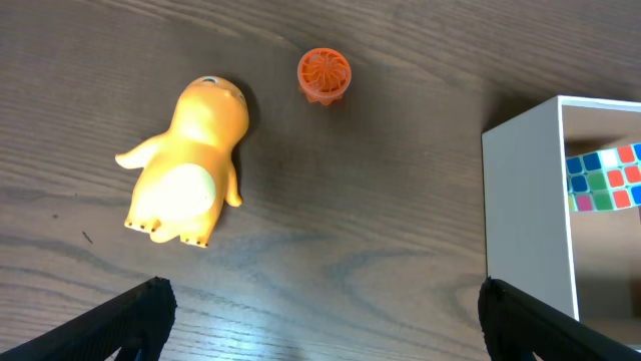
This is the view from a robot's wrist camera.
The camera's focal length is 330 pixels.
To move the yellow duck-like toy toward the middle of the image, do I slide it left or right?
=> right
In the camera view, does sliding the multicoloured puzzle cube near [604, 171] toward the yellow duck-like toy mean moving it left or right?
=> left
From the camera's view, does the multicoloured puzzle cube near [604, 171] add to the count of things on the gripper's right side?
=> yes
